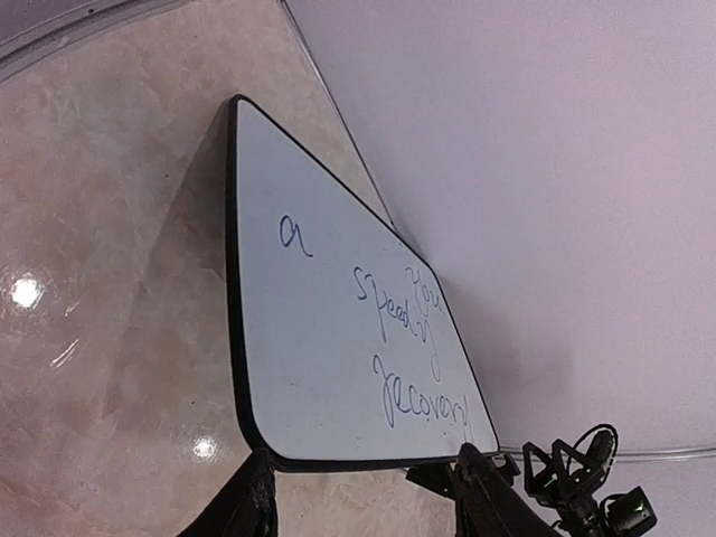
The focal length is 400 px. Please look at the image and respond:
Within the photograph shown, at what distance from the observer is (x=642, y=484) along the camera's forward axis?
2.351 feet

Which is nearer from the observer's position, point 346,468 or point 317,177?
point 346,468

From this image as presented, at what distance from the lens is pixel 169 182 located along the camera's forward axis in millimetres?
256

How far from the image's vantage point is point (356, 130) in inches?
19.23

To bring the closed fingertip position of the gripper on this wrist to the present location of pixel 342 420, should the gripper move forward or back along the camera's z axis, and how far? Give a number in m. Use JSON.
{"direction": "forward", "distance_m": 0.110}

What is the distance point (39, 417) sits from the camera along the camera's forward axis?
163 mm

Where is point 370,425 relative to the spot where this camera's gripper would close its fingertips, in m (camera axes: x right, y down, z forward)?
(0.006, 0.044, 0.132)

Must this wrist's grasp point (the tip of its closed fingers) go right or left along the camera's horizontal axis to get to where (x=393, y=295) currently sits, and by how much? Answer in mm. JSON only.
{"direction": "right", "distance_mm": 32}

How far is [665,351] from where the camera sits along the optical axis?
53.7 centimetres

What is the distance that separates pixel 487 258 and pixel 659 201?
261 millimetres

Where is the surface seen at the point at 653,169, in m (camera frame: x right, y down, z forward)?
(0.346, -0.117, 0.364)

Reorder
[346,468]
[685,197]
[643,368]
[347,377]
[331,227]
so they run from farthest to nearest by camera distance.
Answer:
[643,368], [685,197], [331,227], [347,377], [346,468]

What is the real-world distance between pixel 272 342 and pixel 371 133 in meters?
0.37

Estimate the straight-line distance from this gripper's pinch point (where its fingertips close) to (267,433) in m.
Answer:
0.07

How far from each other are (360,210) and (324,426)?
287 mm

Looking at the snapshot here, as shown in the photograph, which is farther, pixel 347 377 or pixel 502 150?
pixel 502 150

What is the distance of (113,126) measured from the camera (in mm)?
218

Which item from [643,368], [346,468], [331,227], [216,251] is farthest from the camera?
[643,368]

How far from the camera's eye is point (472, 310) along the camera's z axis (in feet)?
2.11

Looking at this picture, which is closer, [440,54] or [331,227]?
[331,227]

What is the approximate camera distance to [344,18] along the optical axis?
387mm

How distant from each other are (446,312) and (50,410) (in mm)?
488

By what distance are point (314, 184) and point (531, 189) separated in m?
0.28

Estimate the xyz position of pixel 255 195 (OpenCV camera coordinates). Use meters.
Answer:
(-0.067, -0.048, 0.249)

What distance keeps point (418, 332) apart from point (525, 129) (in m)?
0.26

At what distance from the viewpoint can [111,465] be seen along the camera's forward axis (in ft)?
0.64

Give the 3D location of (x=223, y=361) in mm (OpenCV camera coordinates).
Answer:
(-104, 71, 285)
